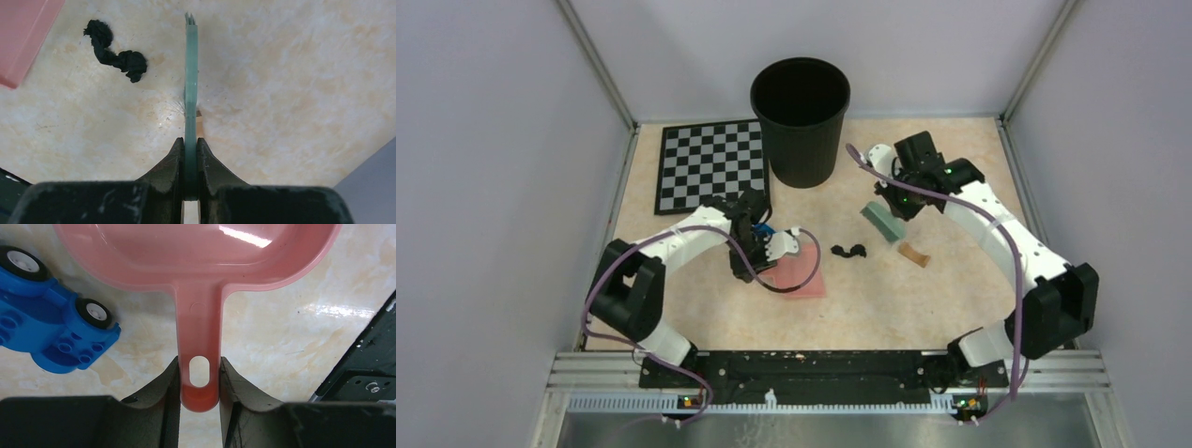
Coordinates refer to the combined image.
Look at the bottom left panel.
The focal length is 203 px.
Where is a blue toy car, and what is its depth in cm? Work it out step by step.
Pixel: (51, 331)
Edge pixels: (17, 351), (63, 286)
Apparent size = √((63 - 17)² + (351 - 286)²) = 80 px
Actual size ≈ 5.0 cm
Depth = focal length · actual size / apparent size = 203 · 5.0 / 80 = 12.7 cm
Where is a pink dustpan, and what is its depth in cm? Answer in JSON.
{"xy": [196, 280], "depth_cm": 10.6}
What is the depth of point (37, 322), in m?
0.118
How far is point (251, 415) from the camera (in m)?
0.048
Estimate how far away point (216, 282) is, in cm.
10.6
